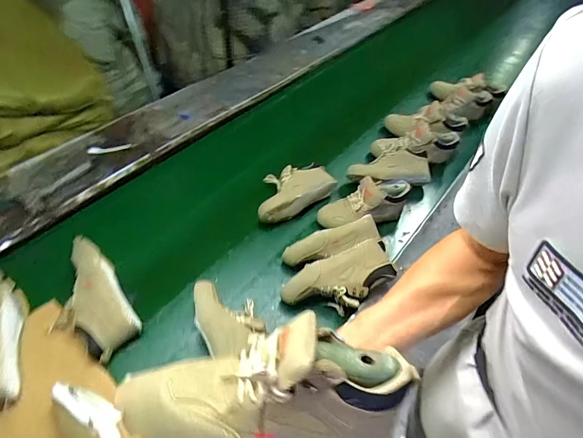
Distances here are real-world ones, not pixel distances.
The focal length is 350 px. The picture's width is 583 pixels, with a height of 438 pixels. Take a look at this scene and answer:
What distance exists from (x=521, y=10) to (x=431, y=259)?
99.82 inches

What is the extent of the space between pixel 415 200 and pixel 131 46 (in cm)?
186.0

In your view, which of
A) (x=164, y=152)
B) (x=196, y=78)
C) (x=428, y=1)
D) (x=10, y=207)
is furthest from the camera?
(x=196, y=78)

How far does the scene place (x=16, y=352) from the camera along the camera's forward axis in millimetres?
737

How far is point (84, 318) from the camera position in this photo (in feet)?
2.487

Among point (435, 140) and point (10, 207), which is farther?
point (435, 140)

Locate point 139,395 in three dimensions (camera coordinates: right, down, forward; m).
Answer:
(-0.164, 0.190, 0.378)

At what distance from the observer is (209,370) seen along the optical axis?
0.391 metres

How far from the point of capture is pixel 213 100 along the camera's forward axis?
1331 mm

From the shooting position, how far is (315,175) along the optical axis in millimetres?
1074

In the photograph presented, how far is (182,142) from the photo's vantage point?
1.156 m

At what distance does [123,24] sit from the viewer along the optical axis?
1.942m

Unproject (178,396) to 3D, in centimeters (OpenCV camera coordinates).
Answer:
(-11.6, 18.4, 36.3)

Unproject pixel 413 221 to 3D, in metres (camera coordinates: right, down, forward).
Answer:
(0.372, 0.008, 1.079)

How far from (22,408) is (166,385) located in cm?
54.4

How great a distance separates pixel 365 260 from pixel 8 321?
796mm

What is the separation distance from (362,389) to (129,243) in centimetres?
107.4

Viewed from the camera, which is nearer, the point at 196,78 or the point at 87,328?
the point at 87,328

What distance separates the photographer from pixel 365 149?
124.3 centimetres

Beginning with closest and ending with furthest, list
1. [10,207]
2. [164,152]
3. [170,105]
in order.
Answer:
1. [10,207]
2. [164,152]
3. [170,105]

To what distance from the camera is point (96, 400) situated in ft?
2.198

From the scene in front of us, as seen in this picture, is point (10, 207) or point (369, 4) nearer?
point (10, 207)

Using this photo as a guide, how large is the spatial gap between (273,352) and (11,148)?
5.669 ft
